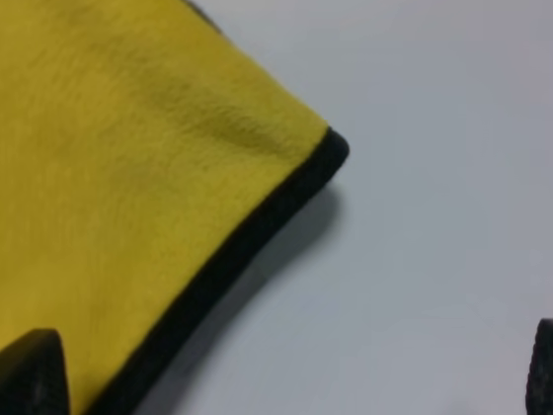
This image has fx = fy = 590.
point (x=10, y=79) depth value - 164 millimeters
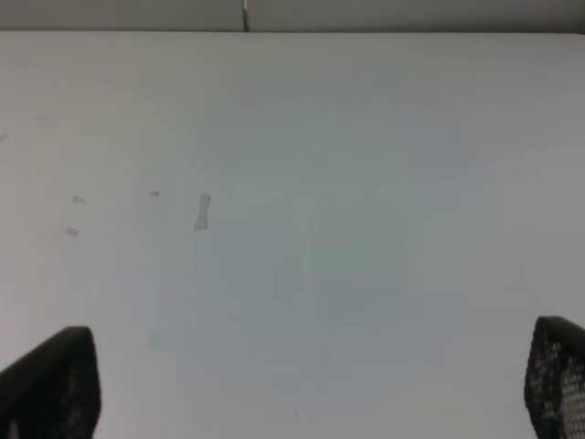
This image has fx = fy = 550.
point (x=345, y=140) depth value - 551 millimeters
